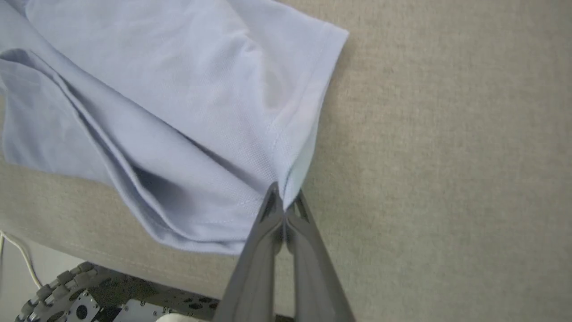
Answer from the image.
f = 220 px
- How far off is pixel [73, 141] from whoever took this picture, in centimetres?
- Roughly 17.5 cm from the viewpoint.
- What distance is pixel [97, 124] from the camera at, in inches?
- It's 6.4 in away.
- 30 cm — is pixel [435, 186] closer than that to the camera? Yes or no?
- Yes
